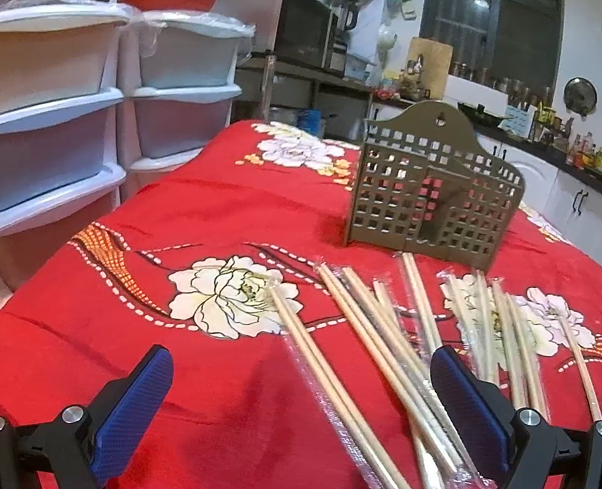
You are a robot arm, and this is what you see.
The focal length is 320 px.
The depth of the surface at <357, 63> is 1534 mm.
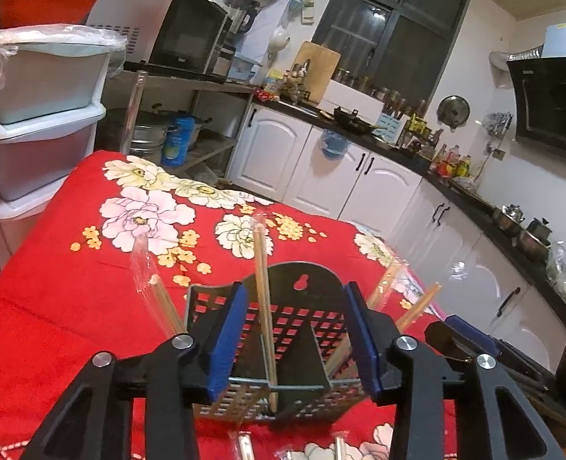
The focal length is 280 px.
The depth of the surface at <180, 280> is 359 mm.
